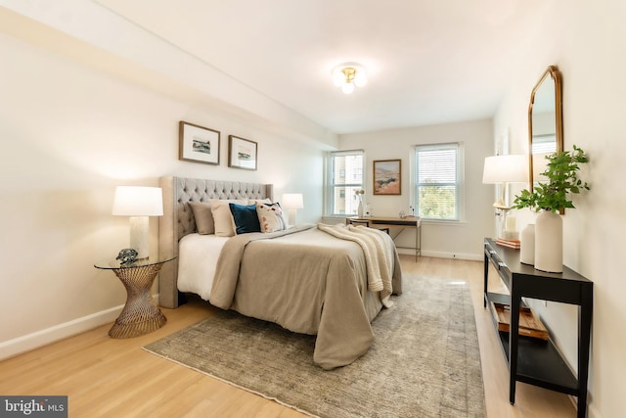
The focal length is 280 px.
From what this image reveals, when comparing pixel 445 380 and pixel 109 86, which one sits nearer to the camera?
pixel 445 380

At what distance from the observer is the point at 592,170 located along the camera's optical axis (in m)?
1.38

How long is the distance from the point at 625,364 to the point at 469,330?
1.36m

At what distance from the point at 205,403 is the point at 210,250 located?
1376mm

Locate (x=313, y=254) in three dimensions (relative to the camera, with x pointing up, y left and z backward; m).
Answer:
(-0.34, 0.00, -2.14)

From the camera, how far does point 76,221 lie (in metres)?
2.34

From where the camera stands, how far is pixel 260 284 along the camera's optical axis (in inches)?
91.7

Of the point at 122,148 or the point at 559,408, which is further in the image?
the point at 122,148

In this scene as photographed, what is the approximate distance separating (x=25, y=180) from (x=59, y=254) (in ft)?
1.96

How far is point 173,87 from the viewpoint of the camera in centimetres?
281

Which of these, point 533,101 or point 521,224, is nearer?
point 533,101

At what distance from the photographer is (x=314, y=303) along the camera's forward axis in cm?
206

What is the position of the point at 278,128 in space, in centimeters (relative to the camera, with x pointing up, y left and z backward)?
(125, 54, -439)

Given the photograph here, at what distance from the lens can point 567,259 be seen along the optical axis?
5.52 ft

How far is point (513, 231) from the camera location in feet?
7.92

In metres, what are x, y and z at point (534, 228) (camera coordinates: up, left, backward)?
(-0.12, -1.33, -1.69)

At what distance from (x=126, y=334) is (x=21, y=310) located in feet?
2.32

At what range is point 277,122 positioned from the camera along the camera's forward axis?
409 centimetres

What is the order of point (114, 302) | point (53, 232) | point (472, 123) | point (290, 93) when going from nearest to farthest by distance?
point (53, 232), point (114, 302), point (290, 93), point (472, 123)

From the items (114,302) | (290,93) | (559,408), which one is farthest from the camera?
(290,93)

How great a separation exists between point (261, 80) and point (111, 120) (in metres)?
1.62

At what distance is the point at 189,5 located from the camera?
2.04m

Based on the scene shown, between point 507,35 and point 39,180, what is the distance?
12.8 feet
